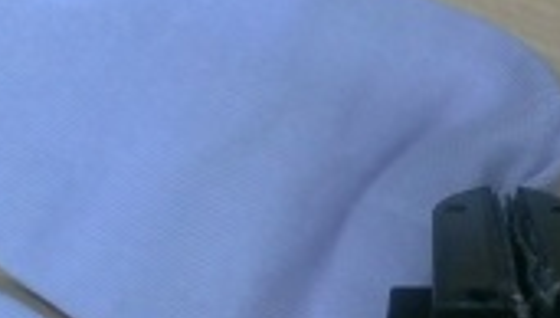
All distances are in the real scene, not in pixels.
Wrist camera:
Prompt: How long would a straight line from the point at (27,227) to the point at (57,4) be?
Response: 48 millimetres

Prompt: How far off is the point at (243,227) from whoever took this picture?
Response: 134 millimetres

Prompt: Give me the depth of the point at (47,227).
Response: 144 millimetres

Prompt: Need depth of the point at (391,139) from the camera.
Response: 118 millimetres

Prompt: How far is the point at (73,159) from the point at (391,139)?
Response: 64 millimetres

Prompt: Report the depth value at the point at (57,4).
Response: 163 millimetres

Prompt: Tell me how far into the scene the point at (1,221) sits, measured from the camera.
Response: 147 millimetres

